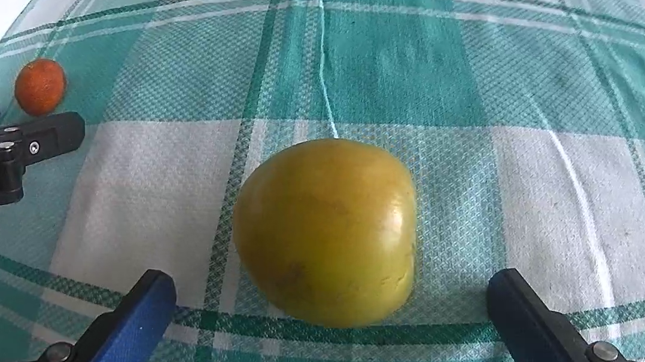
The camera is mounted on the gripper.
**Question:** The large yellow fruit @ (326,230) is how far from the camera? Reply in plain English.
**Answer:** The camera is 78 millimeters from the large yellow fruit @ (326,230).

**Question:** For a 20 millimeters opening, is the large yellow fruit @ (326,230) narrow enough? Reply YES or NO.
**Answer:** NO

